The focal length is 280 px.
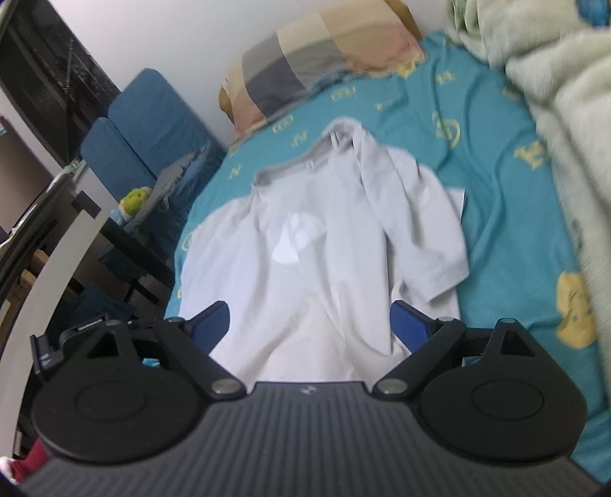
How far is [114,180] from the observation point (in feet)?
4.101

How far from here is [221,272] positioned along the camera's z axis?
413 millimetres

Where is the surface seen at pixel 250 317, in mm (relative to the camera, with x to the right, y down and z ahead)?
(-66, 88, 301)

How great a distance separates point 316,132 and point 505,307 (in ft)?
1.729

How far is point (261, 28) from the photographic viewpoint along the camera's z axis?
0.915 m

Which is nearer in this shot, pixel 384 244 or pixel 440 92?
pixel 384 244

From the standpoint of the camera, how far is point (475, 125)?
360 mm

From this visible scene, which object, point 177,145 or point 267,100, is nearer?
point 267,100

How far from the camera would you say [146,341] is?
0.074m

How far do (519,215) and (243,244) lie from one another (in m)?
0.367

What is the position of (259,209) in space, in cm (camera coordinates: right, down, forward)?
(-8.8, -4.9, 47.9)

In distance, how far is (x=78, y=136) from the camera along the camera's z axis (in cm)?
125.8

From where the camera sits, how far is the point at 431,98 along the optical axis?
47.3 centimetres

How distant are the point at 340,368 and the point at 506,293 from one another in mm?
154

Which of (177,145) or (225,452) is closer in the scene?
(225,452)

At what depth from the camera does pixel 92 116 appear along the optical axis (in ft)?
3.961

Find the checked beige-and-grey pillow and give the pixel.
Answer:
(325,46)

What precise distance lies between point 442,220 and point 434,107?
0.322 m
